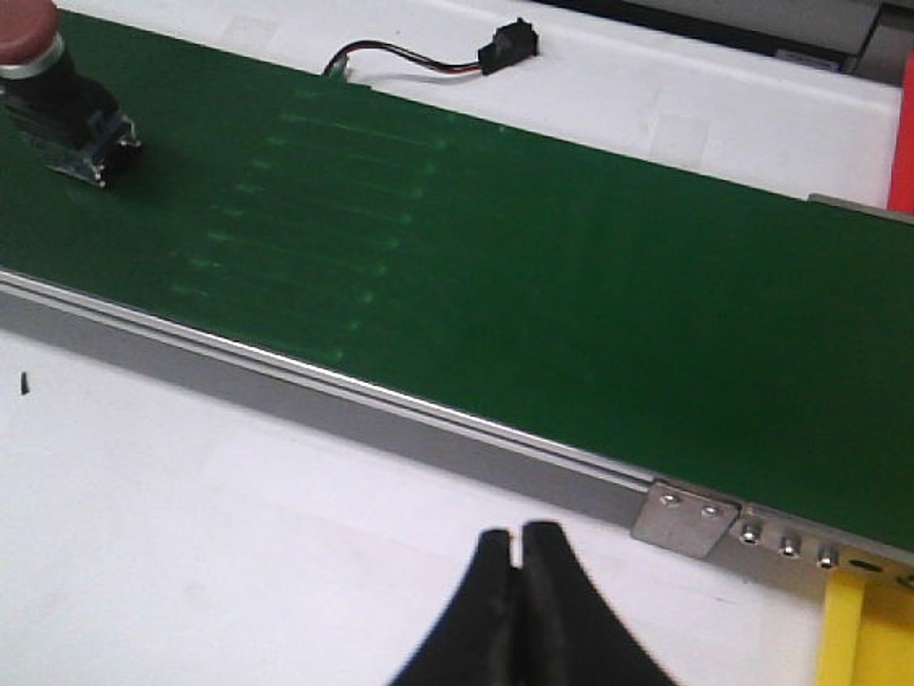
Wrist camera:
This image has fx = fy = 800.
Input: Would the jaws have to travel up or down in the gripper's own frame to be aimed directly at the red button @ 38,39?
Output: up
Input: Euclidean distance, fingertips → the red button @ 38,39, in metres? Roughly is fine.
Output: 0.30 m
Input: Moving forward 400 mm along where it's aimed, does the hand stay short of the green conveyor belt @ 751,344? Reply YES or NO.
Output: NO
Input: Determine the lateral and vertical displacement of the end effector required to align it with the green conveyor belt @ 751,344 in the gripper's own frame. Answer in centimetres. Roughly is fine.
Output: 9 cm right / 3 cm down
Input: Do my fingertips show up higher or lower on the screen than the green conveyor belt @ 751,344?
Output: lower
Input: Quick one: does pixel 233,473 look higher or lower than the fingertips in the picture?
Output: higher
